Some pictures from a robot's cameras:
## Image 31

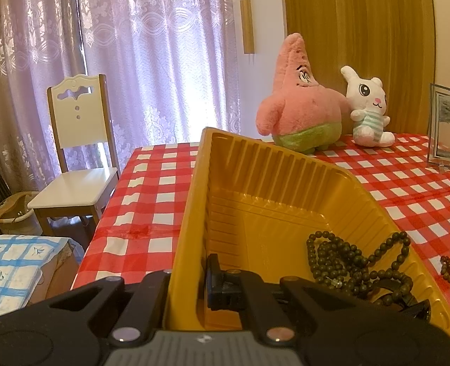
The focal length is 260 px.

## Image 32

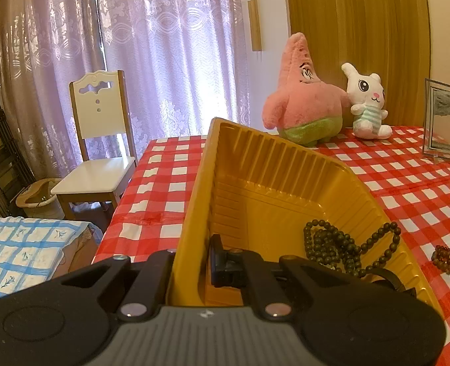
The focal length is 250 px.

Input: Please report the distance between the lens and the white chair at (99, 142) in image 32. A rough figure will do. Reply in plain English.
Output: Roughly 136 cm.
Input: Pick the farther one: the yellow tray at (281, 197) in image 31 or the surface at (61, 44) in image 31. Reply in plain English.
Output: The surface at (61, 44) in image 31, by depth.
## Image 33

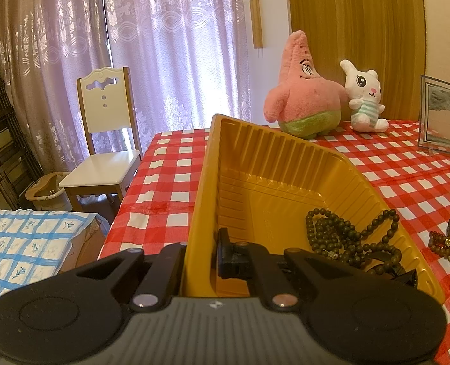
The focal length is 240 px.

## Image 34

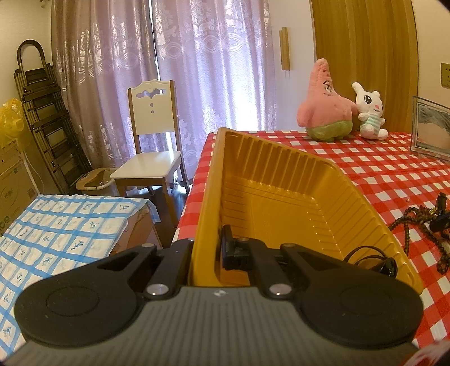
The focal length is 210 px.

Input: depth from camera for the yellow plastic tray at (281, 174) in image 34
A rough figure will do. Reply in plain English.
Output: 31 cm.
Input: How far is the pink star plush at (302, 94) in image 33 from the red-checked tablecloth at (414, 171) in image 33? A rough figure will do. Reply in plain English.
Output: My estimate is 28 cm.
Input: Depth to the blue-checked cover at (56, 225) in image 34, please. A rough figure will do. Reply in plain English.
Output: 70 cm.
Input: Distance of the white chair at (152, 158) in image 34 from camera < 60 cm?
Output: No
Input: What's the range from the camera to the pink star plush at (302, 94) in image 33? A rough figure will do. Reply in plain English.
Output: 44 cm or so.
